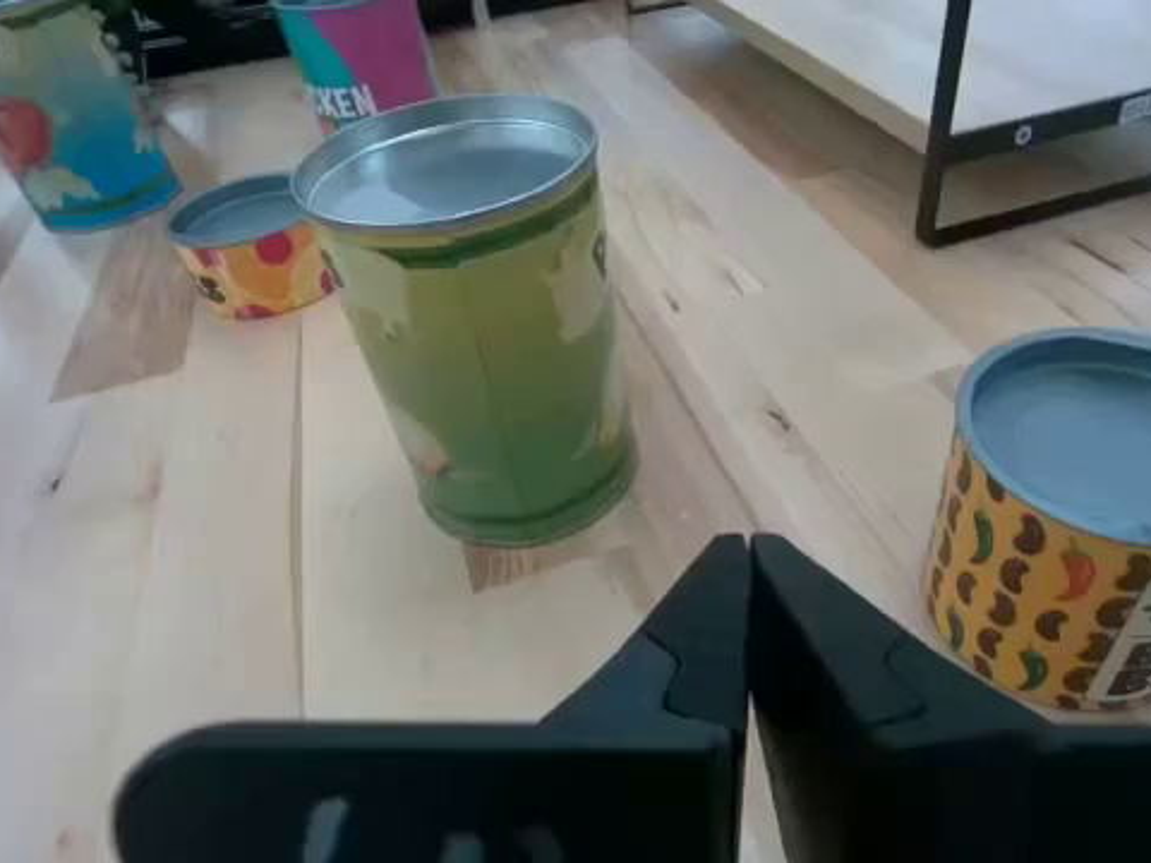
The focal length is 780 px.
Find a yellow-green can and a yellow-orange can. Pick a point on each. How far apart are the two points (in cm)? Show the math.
Yellow-green can: at (466, 375), depth: about 17.7 cm
Yellow-orange can: at (1133, 475), depth: about 14.9 cm
Difference across the image: about 13.8 cm
Depth difference = 17.7 - 14.9 = 2.8 cm
Distance = sqrt(difference across the image^2 + depth difference^2) = sqrt(13.8^2 + 2.8^2) = 14.1 cm
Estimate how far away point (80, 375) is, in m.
0.298
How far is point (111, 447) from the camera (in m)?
0.264
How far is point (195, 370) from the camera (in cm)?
29.3
